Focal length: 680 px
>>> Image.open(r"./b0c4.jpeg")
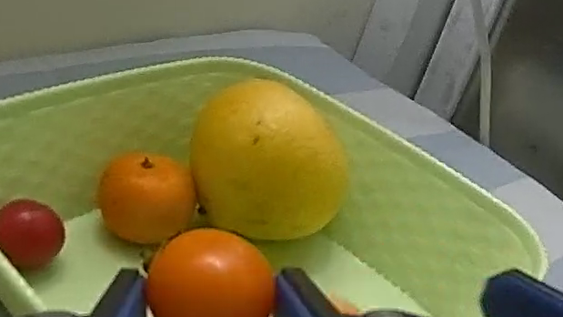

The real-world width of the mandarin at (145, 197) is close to 3.7 cm.
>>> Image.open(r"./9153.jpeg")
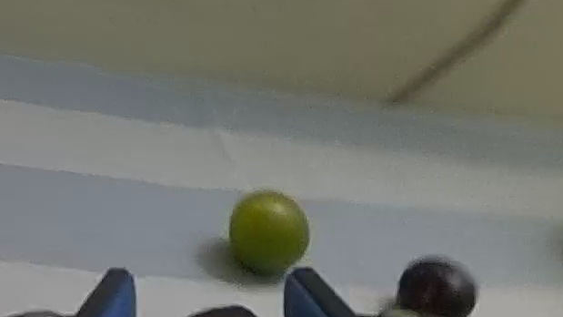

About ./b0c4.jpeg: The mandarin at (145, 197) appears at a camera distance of 24.3 cm.
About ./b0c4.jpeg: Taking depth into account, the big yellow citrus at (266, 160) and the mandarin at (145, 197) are 4.5 cm apart.
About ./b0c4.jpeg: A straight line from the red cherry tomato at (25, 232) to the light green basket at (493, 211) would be 17.2 cm long.
